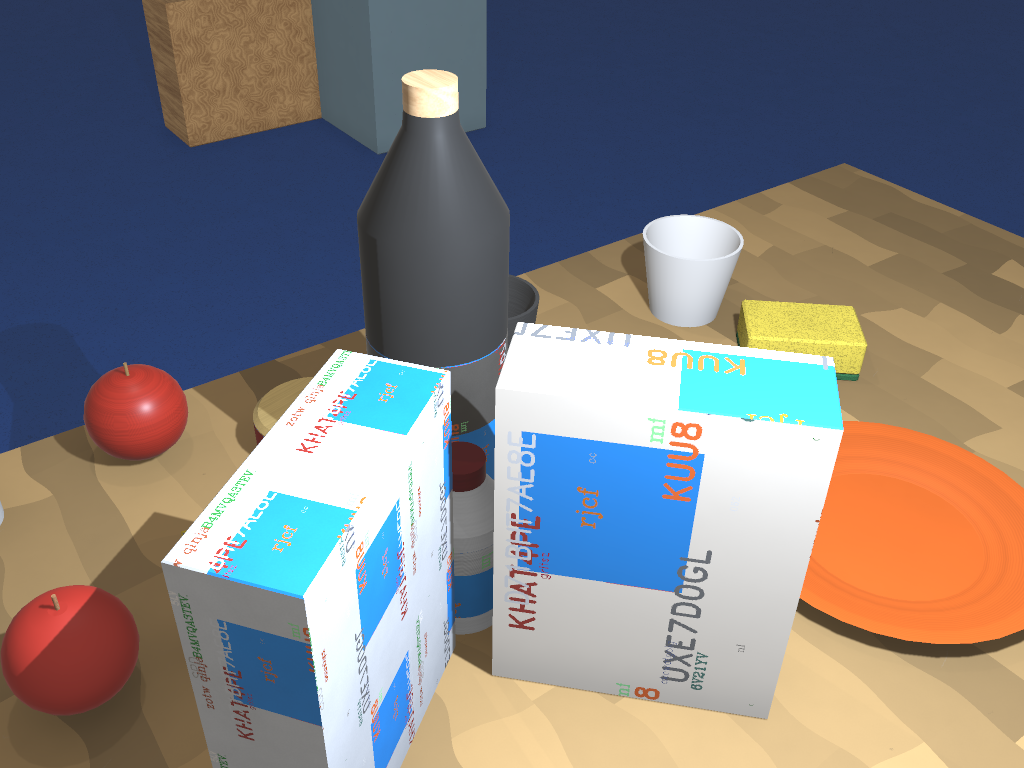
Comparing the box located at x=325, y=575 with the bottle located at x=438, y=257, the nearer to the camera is the box.
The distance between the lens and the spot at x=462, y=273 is 56.4 cm.
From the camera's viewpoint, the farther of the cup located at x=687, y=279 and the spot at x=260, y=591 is the cup located at x=687, y=279.
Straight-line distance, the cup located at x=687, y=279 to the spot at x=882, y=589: 33.2 cm.
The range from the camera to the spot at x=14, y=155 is 274.9 cm.
